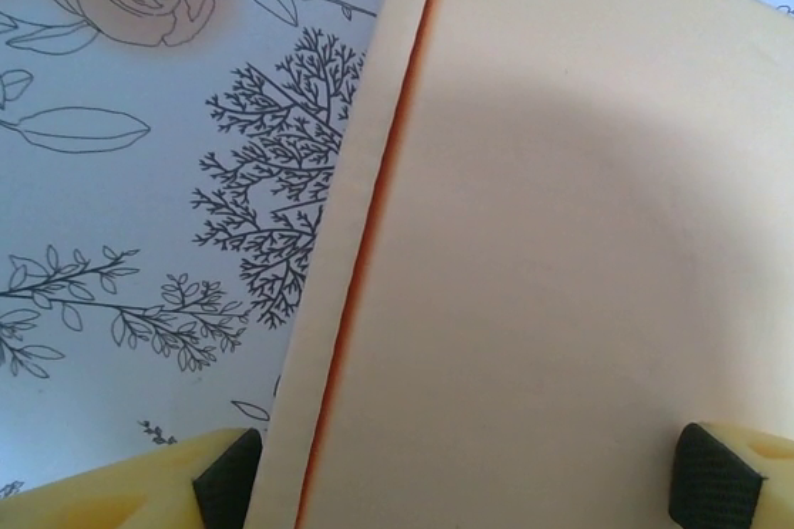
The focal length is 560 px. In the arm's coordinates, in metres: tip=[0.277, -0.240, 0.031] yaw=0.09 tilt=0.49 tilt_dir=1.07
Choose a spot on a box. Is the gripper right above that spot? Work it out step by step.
Box: at (598, 263)
Spot straight below the gripper: (470, 453)
Offset right in the picture ≈ 0.017 m
Offset up in the picture ≈ 0.033 m
Picture right, in the arm's axes = (cos(yaw), sin(yaw)) = (cos(0.09), sin(0.09)) = (0.996, 0.090)
Picture up, in the arm's axes = (-sin(yaw), cos(yaw)) = (-0.090, 0.996)
Move = offset right × picture right + offset up × picture up = 0.017 × (0.996, 0.090) + 0.033 × (-0.090, 0.996) = (0.014, 0.034) m
Goal = tip + move = (0.277, -0.240) + (0.014, 0.034) = (0.291, -0.206) m
Distance to move = √(0.014² + 0.034²) = 0.037 m
Lined up (within 0.02 m)? 0.037 ≥ 0.02, so no
